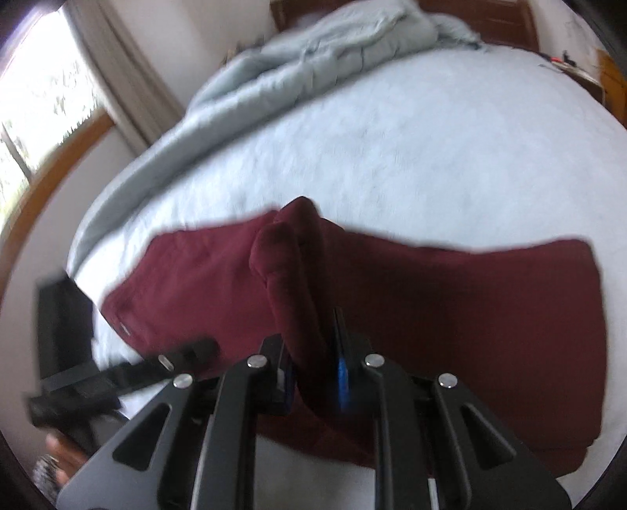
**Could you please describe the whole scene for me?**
A dark red garment lies across a bed with pale bedding, and a black gripper reaches in from the bottom of the view. A bulky grey cover is pushed back toward the wooden headboard. On the left, there is a bright window with a curtain beside it.

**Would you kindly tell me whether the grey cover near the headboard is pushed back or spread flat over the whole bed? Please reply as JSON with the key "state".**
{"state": "pushed back"}

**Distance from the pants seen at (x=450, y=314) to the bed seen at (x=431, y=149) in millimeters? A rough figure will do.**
239

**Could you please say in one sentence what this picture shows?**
The picture shows a black gripper at a dark red piece of clothing on a bed with light-coloured bedding.

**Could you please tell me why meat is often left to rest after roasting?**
Resting lets the juices settle, so less of them runs out when the meat is sliced.

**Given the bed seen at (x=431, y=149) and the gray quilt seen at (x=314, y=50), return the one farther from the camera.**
gray quilt

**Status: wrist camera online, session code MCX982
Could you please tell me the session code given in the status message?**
The session code is MCX982.

